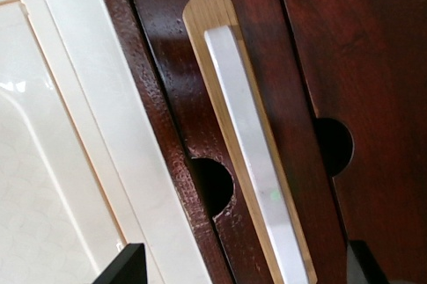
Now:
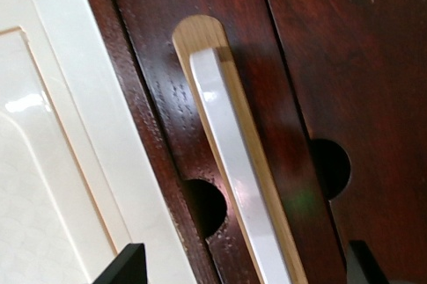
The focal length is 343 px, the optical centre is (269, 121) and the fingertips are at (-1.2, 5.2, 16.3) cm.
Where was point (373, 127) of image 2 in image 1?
[375, 106]
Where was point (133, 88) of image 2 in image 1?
[140, 65]
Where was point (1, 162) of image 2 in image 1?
out of view
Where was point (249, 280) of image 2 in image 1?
[254, 256]
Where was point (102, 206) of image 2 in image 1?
[107, 186]
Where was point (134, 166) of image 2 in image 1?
[140, 145]
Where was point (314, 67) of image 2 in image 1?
[321, 47]
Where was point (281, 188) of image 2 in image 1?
[287, 167]
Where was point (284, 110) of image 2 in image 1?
[291, 90]
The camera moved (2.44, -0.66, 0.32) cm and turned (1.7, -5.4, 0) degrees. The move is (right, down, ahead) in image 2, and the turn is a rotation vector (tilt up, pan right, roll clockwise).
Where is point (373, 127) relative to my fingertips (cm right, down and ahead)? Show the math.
Match in image 1: (375, 106)
Lens distortion: small
Without the rotation = (375, 106) rotated by (-1.7, 5.4, 0) degrees = (411, 116)
Parallax in x = 411 - 373 = 38 px
Pixels from centre = 411 - 269 = 142 px
Depth = (focal length * move right - pixels from centre * move ahead) / parallax = (343 * 2.44 - 142 * 0.32) / 38 = (836.92 - 45.44) / 38 = 791.48 / 38 = 20.8 cm
Right of the camera = (x - centre x) * depth / focal length = (373 - 269) * 20.8 / 343 = 6.3 cm
Down from the camera = (y - centre y) * depth / focal length = (127 - 121) * 20.8 / 343 = 0.4 cm
Offset = (right, down, depth) - fingertips = (6.3, 0.4, 20.8) - (-1.2, 5.2, 16.3) = (7.5, -4.8, 4.5) cm
Would closing now pinch that exact spot? no
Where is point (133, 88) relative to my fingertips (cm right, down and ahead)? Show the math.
Match in image 1: (140, 65)
Lens distortion: small
Without the rotation = (140, 65) rotated by (-1.7, 5.4, 0) degrees = (176, 77)
Parallax in x = 176 - 133 = 43 px
Pixels from centre = 176 - 269 = -93 px
Depth = (focal length * move right - pixels from centre * move ahead) / parallax = (343 * 2.44 - (-93) * 0.32) / 43 = (836.92 - (-29.76)) / 43 = 866.68 / 43 = 20.2 cm
Right of the camera = (x - centre x) * depth / focal length = (133 - 269) * 20.2 / 343 = -8.0 cm
Down from the camera = (y - centre y) * depth / focal length = (88 - 121) * 20.2 / 343 = -1.9 cm
Offset = (right, down, depth) - fingertips = (-8.0, -1.9, 20.2) - (-1.2, 5.2, 16.3) = (-6.8, -7.1, 3.9) cm
Would closing now pinch that exact spot? no
